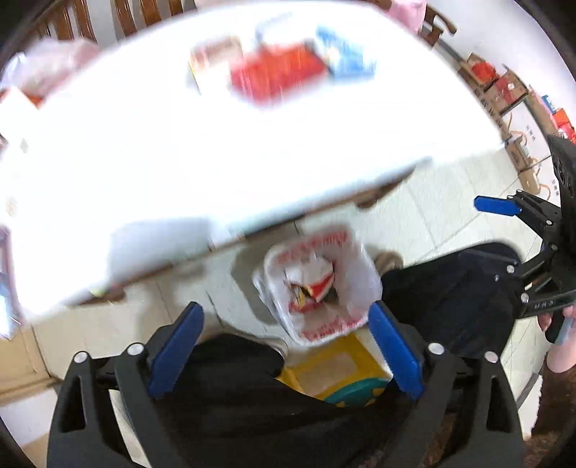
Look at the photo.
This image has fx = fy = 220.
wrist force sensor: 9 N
**What distance is there between the point near [299, 293] and the bright white tabletop near [216, 144], in millimetres? Number only.**
491

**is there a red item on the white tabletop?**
Yes, a red item is lying near the far side of the tabletop.

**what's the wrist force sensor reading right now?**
It reads 9 N.

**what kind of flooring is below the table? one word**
Tile

**Camera-to-blue-and-white packet near [346, 58] range, in millimetres? Number only.**
185

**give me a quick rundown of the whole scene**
A white table with a few colourful items on it fills the upper part of the view, and a white container with something red and white inside sits lower down beside it. Black gripper parts with studded edges show at the bottom, and a person's hand is at the right edge. The floor is pale tile, with some boxes in the top right corner.

**Is it the point near [299, 293] or the red box near [277, 76] that's farther from the camera?**
point near [299, 293]

